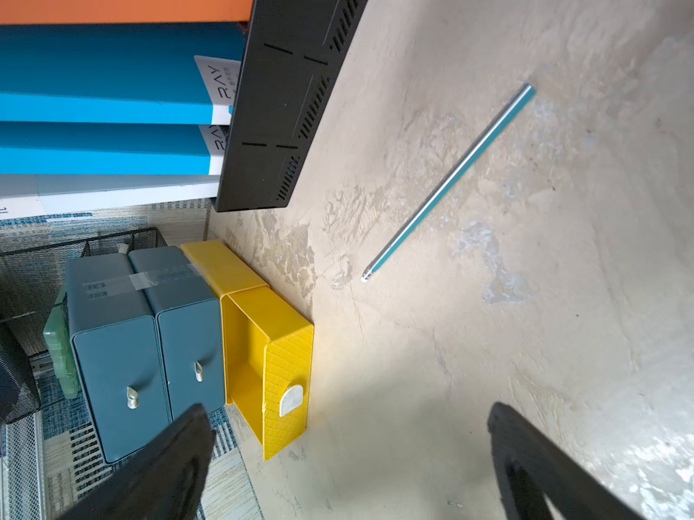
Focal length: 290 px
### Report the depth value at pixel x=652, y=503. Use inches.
6.1 in.

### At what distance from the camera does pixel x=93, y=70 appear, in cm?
21.2 cm.

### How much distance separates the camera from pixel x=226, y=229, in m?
0.559 m.

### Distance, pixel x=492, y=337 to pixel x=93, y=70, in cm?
33.8 cm.

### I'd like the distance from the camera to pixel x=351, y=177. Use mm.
285 mm.

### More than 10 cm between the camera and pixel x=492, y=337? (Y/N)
Y.

